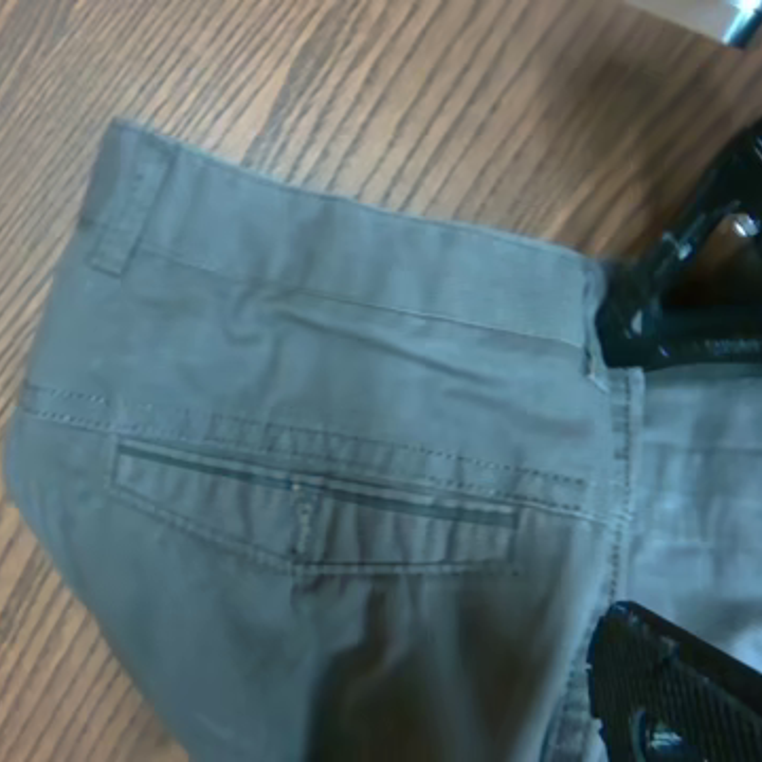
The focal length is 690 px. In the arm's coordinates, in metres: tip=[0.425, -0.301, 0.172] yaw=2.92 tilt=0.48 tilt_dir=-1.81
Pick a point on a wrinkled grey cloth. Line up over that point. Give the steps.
Wrinkled grey cloth: pixel (354, 487)
Where the gripper would land: (287, 480)
Offset right in the picture ≈ 0.025 m
Offset up in the picture ≈ -0.003 m
Picture right, in the arm's axes = (cos(yaw), sin(yaw)) = (cos(2.92), sin(2.92)) = (-0.976, 0.220)
Picture up, in the arm's axes = (-sin(yaw), cos(yaw)) = (-0.220, -0.976)
Move = offset right × picture right + offset up × picture up = 0.025 × (-0.976, 0.220) + (-0.003) × (-0.220, -0.976) = (-0.024, 0.008) m
Goal = tip + move = (0.425, -0.301) + (-0.024, 0.008) = (0.401, -0.293) m
Length of the move = √((-0.024)² + 0.008²) = 0.025 m
Lined up to begin with (within 0.02 m)? 0.025 ≥ 0.02, so no
